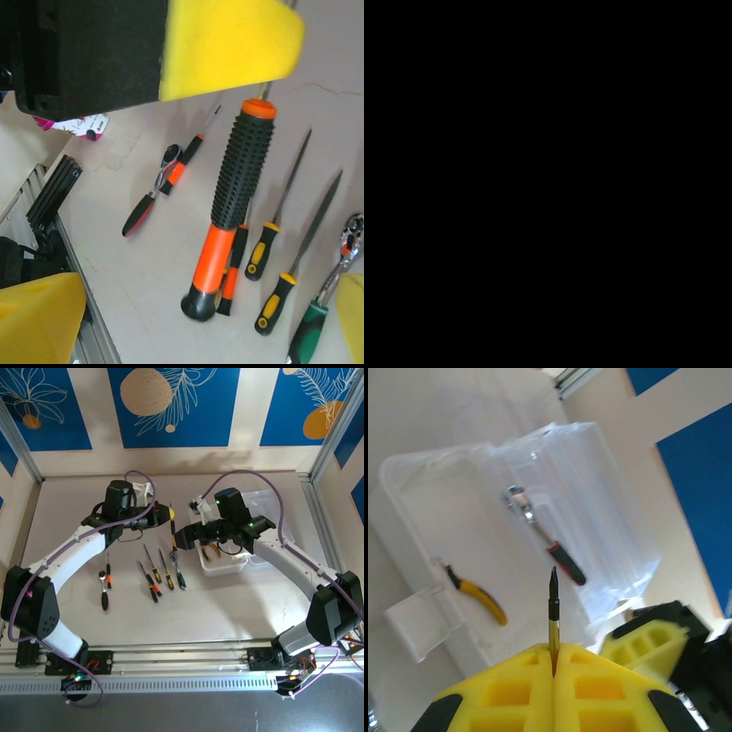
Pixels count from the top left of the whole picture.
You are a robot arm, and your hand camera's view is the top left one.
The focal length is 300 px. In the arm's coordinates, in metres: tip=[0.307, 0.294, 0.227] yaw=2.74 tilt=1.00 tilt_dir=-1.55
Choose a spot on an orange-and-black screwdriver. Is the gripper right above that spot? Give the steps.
Orange-and-black screwdriver: pixel (242, 190)
Spot straight below the gripper: (340, 303)
Error right in the picture ≈ 0.014 m (measured parallel to the ground, though from here the point appears left of the landing spot)
Error up in the picture ≈ 0.029 m
Picture right, in the arm's axes = (cos(yaw), sin(yaw)) = (cos(2.74), sin(2.74)) = (-0.920, 0.391)
Picture up, in the arm's axes = (-sin(yaw), cos(yaw)) = (-0.391, -0.920)
Move = error right × picture right + error up × picture up = 0.014 × (-0.920, 0.391) + 0.029 × (-0.391, -0.920) = (-0.024, -0.021) m
New position = tip + move = (0.307, 0.294) + (-0.024, -0.021) = (0.283, 0.273) m
Length of the move = √((-0.024)² + (-0.021)²) = 0.032 m
Lined up (within 0.02 m)? 0.032 ≥ 0.02, so no
